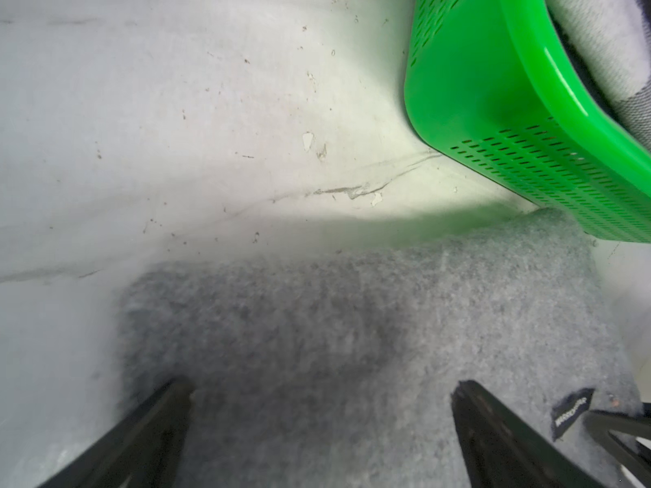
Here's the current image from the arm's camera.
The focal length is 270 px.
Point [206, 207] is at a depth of 131 mm.
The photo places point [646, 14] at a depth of 142 mm.
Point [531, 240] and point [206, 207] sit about 204 mm from each other.
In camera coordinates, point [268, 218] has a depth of 143 mm.
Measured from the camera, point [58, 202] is 108 mm away.
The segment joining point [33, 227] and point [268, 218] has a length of 90 mm.
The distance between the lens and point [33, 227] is 104 mm.
